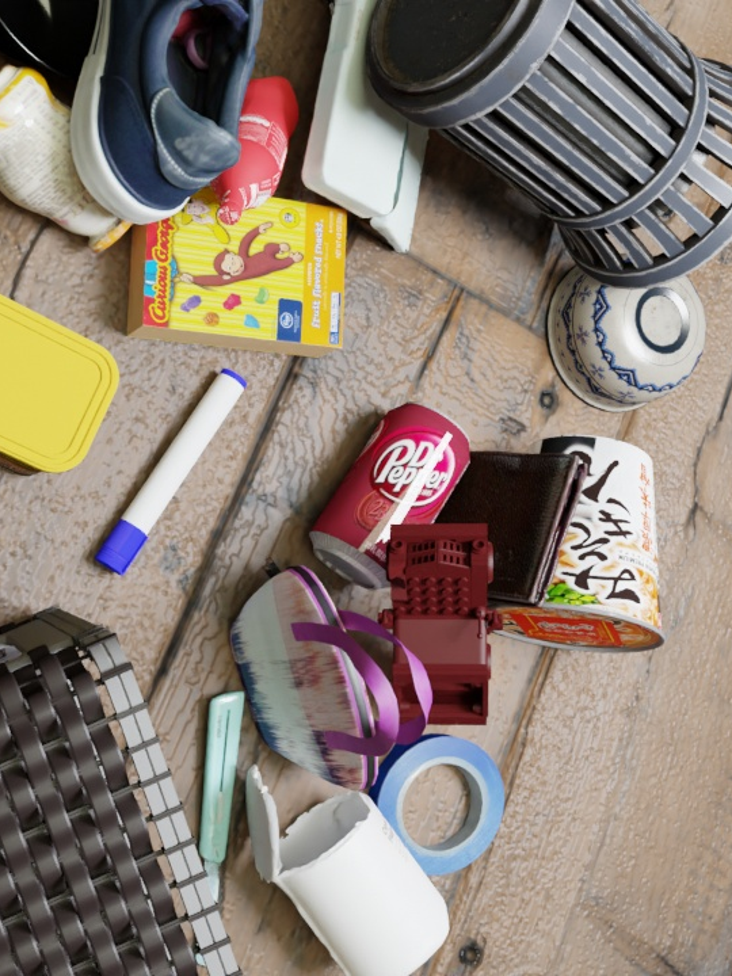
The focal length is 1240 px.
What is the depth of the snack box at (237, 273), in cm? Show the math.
Endpoints: (131, 272), (345, 272)
Real size ≈ 13.3 cm
Apparent size = 345 - 131 = 214 px
Depth = focal length · real size / apparent size = 1240 · 13.3 / 214 = 77.1 cm
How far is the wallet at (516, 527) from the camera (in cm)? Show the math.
Endpoints: (511, 452), (511, 605)
Real size ≈ 9.8 cm
Apparent size = 605 - 452 = 153 px
Depth = focal length · real size / apparent size = 1240 · 9.8 / 153 = 79.4 cm
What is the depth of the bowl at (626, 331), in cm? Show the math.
Endpoints: (547, 337), (706, 337)
Real size ≈ 11.3 cm
Apparent size = 706 - 547 = 159 px
Depth = focal length · real size / apparent size = 1240 · 11.3 / 159 = 88.1 cm
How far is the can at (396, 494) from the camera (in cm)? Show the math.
Endpoints: (442, 415), (338, 575)
Real size ≈ 12.2 cm
Apparent size = √((442 - 338)² + (575 - 415)²) = 191 px
Depth = focal length · real size / apparent size = 1240 · 12.2 / 191 = 79.2 cm
